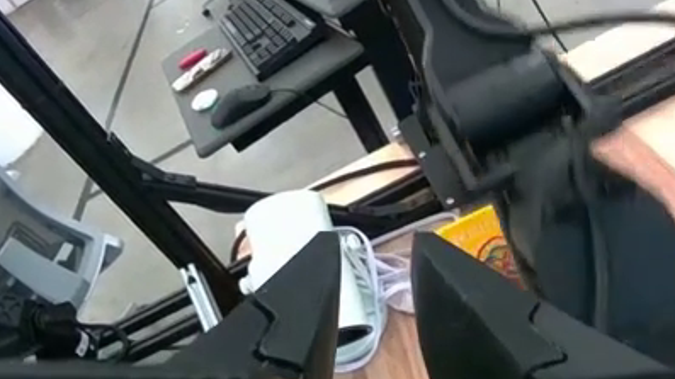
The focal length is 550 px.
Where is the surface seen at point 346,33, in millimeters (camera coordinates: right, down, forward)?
(15, -293, 1018)

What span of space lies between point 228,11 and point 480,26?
45.29 inches

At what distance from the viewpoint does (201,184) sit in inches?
24.50

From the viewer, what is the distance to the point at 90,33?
4838mm

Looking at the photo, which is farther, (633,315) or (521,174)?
(521,174)

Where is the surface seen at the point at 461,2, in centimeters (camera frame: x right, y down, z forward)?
(7.3, -11.1, 32.2)

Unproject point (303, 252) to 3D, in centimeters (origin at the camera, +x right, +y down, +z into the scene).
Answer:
(-0.6, 1.1, 9.6)

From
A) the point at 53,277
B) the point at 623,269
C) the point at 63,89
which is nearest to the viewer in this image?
the point at 623,269

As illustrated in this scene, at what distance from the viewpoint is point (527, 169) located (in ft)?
0.896

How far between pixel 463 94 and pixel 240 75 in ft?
2.794

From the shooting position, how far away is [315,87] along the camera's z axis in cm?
98.0

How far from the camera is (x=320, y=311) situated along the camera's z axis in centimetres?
7.4

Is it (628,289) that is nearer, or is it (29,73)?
(628,289)

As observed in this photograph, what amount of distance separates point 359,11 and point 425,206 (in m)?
0.415

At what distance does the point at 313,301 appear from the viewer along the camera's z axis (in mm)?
76

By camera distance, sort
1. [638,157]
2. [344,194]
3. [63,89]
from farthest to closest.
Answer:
[344,194] → [638,157] → [63,89]

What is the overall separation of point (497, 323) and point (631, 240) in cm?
19.1

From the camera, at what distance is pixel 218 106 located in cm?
100.8

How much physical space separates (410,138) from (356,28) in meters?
0.268

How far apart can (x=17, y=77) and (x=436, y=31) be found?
15.75 inches

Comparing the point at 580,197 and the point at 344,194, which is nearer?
the point at 580,197

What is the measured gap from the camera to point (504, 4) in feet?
8.599

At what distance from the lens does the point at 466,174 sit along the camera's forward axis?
0.988 feet
